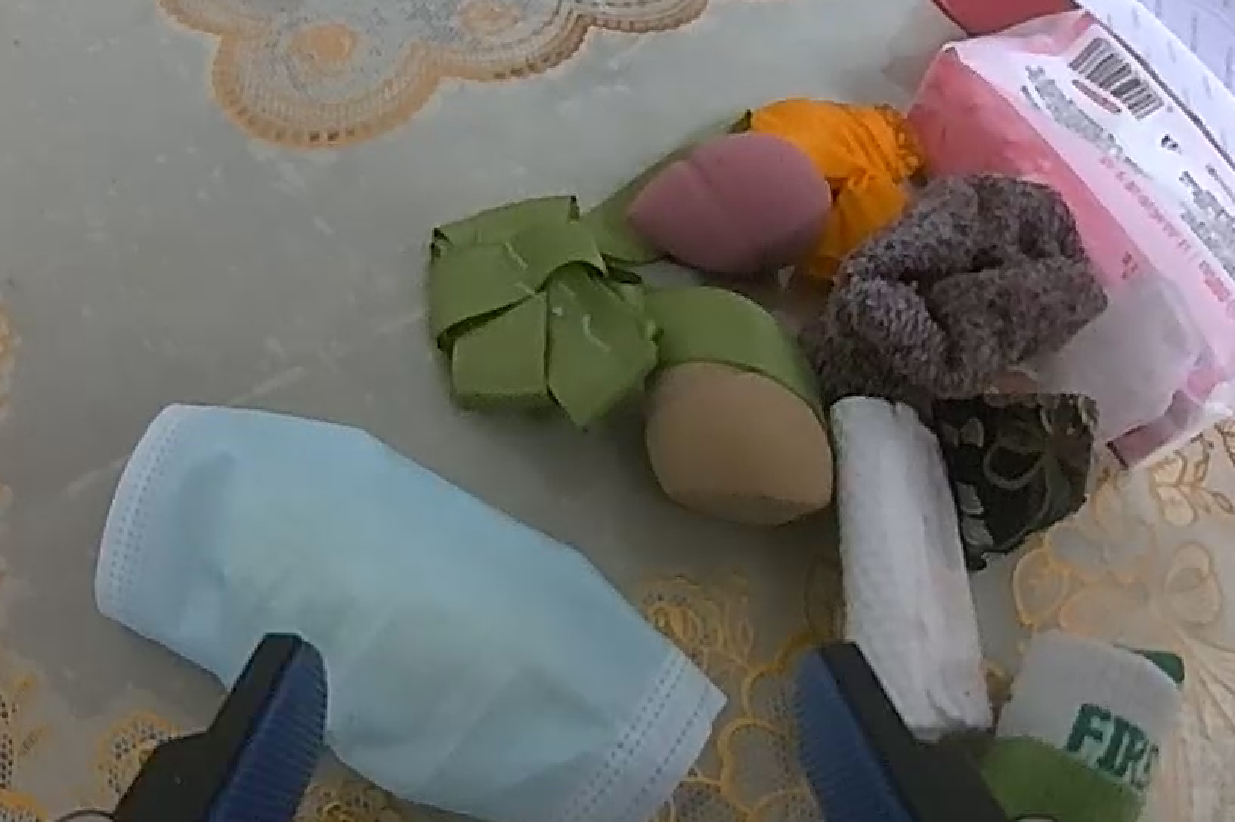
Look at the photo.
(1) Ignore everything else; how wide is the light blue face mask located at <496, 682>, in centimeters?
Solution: I'd put it at 6 cm.
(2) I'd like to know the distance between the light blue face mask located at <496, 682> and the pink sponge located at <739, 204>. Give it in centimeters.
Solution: That's roughly 13 cm.
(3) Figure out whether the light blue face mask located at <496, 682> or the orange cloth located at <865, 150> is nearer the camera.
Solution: The light blue face mask is nearer the lens.
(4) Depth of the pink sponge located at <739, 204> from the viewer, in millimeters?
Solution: It's about 232 mm away.
